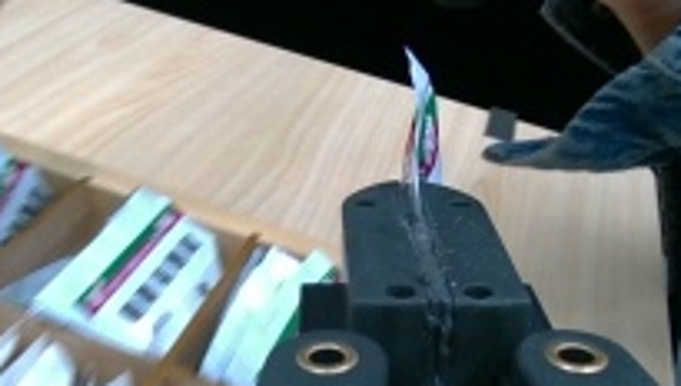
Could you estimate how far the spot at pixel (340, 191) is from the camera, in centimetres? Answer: 43.3 cm
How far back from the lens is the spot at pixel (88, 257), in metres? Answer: 0.237 m
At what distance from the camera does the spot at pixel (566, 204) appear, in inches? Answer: 18.2 in
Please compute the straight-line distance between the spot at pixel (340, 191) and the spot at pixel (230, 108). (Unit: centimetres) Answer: 10.9 cm
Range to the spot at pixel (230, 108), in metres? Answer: 0.492 m
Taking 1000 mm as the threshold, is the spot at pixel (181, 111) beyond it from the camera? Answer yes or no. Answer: no
